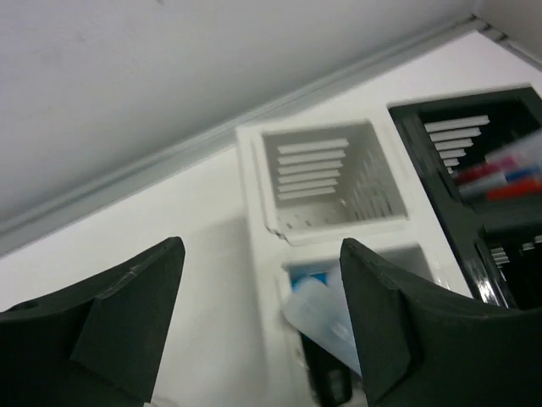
Q: Need the closer of the point at column 109, row 110 and the point at column 494, row 25 to the camera.
Options: the point at column 494, row 25 | the point at column 109, row 110
A: the point at column 109, row 110
Q: For the point at column 295, row 374 and the point at column 129, row 33, which is farther from the camera?
Options: the point at column 295, row 374 | the point at column 129, row 33
A: the point at column 129, row 33
Q: Compute the norm of the vector from the point at column 358, row 244 to the point at column 494, row 25.
Options: 574 mm | 317 mm
A: 574 mm
Q: Which is nearer to us in this shot, the point at column 494, row 280 or the point at column 358, row 244?
Options: the point at column 358, row 244 | the point at column 494, row 280
A: the point at column 358, row 244
